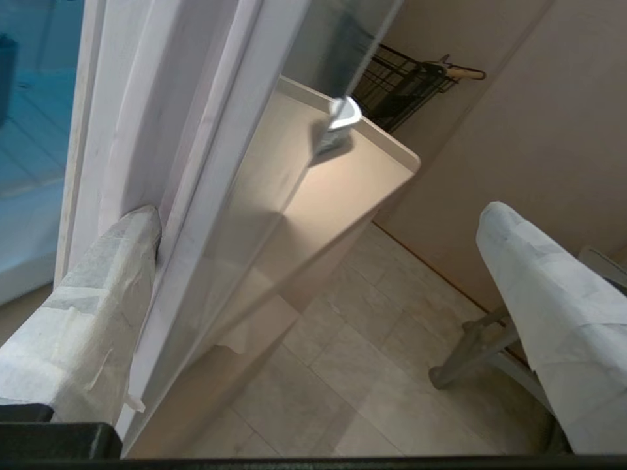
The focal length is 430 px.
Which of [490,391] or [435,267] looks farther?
[435,267]

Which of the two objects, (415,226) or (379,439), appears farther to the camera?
(415,226)

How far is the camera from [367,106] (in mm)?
1717

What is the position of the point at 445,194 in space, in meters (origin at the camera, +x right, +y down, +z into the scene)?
(0.625, -0.192, 2.073)

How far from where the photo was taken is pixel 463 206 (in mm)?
2053

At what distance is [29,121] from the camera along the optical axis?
39.2 centimetres

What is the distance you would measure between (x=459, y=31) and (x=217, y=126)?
6.191 feet

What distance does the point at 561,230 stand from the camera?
1881 mm

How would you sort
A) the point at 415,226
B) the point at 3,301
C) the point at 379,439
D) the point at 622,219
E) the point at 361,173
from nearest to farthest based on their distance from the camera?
1. the point at 3,301
2. the point at 361,173
3. the point at 379,439
4. the point at 622,219
5. the point at 415,226

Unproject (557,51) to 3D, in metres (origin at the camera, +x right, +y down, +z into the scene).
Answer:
(0.898, -0.677, 1.624)

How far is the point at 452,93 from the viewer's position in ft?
6.099

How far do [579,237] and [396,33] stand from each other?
1167 mm

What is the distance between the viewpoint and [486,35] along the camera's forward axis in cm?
170.8

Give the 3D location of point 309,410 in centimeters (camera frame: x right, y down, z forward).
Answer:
(-1.6, 59.1, 142.4)

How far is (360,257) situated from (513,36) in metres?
1.111

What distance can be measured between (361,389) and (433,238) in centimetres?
93.4

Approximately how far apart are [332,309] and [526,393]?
107.9 cm

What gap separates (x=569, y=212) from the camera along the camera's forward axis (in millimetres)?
1839

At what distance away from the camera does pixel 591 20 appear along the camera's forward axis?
1542mm

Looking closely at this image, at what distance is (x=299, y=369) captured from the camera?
59.59 inches

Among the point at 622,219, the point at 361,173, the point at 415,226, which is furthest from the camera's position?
the point at 415,226

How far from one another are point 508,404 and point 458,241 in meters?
0.782

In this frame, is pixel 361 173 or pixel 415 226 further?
pixel 415 226
